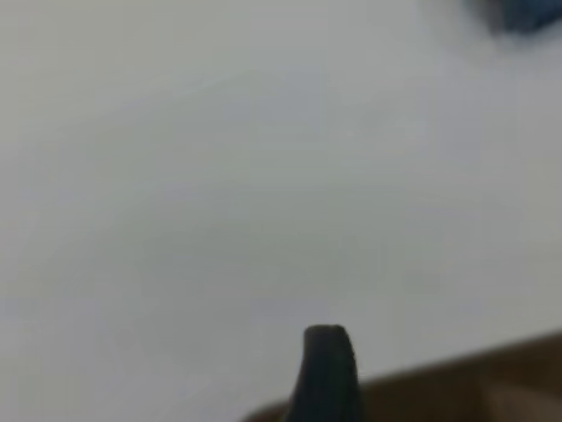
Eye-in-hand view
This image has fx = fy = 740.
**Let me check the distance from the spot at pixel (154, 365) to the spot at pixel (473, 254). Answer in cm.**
19.1

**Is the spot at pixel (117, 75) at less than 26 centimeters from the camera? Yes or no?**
No

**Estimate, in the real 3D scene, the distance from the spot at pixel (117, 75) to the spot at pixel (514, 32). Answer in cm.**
26.1

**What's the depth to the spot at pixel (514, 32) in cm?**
49.6

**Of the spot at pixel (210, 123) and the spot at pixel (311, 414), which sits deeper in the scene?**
spot at pixel (210, 123)

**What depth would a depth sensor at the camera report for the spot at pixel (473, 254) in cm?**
43.1

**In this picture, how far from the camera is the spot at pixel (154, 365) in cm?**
39.7

